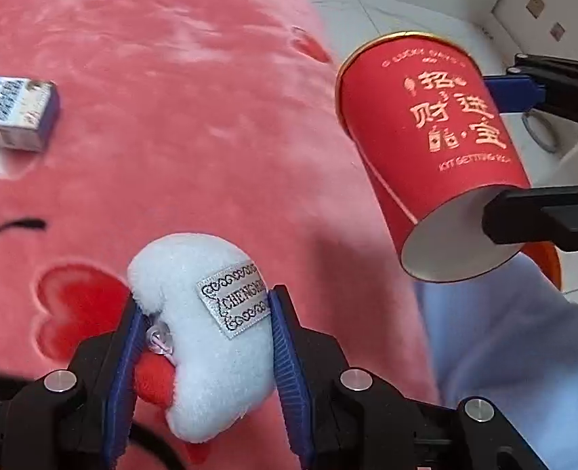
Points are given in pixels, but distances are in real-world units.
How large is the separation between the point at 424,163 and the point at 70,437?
11.5cm

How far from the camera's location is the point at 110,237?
20.5 cm

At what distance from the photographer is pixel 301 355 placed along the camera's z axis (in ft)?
0.300

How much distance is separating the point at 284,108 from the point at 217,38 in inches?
3.47

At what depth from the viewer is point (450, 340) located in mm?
279

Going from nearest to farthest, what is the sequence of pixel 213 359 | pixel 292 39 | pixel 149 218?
pixel 213 359
pixel 149 218
pixel 292 39

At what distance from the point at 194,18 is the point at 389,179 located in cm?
27.3

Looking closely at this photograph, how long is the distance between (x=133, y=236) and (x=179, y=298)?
120mm

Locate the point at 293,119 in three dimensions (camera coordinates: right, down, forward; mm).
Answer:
(4, -82, 291)

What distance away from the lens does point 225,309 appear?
0.105 meters

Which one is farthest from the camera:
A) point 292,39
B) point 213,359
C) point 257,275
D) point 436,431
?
point 292,39

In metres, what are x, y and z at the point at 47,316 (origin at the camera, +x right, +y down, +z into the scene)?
(-0.117, 0.042, 0.178)

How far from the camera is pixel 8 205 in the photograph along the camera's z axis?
195 millimetres

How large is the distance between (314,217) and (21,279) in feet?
0.565

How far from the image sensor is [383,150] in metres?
0.135

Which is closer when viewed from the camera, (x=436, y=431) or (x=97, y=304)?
(x=436, y=431)

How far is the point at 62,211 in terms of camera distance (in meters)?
0.203

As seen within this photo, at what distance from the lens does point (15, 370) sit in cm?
16.0

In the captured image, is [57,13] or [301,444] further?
[57,13]

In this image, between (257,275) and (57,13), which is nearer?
(257,275)

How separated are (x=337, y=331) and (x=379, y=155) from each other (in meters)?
0.115

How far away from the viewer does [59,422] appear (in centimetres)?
6.4

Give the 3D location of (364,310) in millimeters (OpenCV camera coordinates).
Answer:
(44, 44, 237)
